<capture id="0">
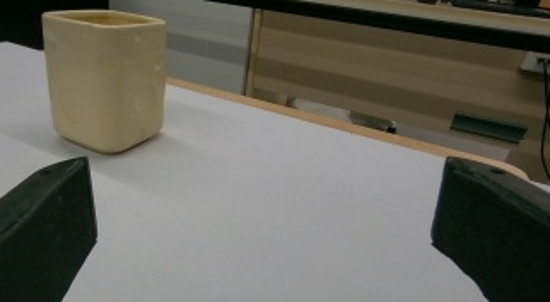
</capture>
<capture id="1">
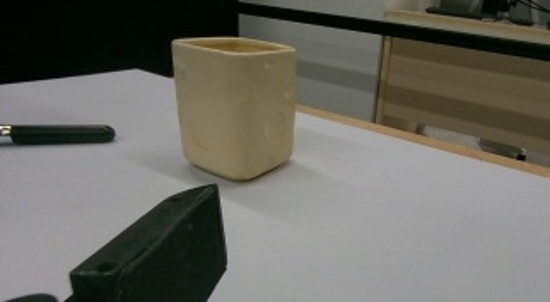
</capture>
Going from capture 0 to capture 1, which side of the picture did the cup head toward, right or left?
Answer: Right.
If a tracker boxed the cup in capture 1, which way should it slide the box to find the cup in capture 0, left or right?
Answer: Left.
